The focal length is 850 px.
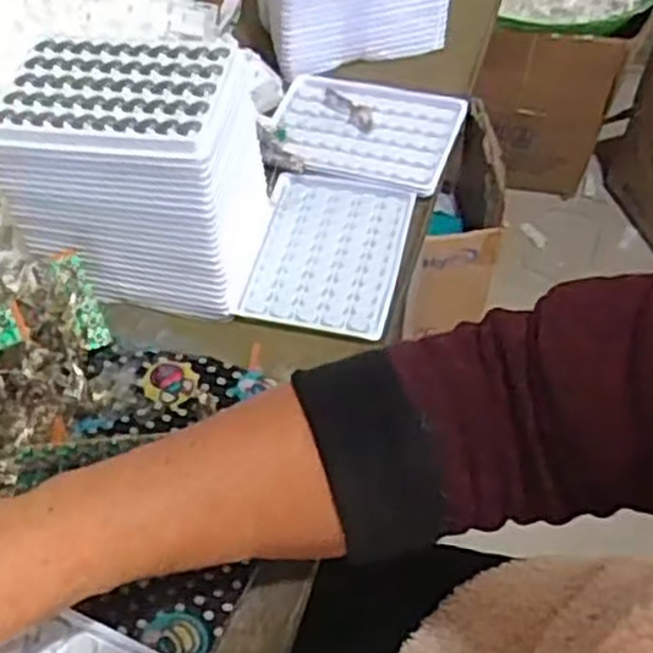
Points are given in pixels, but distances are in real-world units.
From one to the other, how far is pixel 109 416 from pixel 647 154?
1163 mm

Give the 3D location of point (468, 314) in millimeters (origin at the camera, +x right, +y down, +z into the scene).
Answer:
(190, -14, 1172)

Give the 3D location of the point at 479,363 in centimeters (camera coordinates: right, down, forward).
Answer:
(6.4, 1.6, 36.5)

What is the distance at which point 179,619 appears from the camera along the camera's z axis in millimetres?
395

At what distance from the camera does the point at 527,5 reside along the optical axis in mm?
1326

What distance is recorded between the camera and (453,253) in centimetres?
110.6

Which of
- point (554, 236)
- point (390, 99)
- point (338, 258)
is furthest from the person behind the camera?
point (554, 236)

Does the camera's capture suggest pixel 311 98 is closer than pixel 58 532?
No

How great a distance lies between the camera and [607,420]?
0.321 meters

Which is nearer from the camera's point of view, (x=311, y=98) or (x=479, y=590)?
(x=479, y=590)

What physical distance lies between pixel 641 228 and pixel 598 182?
0.112m

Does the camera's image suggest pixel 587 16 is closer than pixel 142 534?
No

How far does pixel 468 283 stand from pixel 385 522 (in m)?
0.784

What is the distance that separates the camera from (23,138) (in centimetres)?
44.2

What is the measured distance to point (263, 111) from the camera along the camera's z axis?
62.6 centimetres

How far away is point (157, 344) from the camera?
503mm

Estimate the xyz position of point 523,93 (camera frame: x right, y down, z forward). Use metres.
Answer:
(0.301, -0.357, 1.364)

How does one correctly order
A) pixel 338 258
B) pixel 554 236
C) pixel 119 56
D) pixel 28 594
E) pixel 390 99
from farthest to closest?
pixel 554 236 > pixel 390 99 > pixel 338 258 > pixel 119 56 > pixel 28 594

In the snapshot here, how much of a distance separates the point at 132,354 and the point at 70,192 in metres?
0.100

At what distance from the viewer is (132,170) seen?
1.472 feet

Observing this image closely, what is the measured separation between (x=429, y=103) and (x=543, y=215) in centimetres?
95.3

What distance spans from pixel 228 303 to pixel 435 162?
7.06 inches

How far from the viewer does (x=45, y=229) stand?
0.490 metres
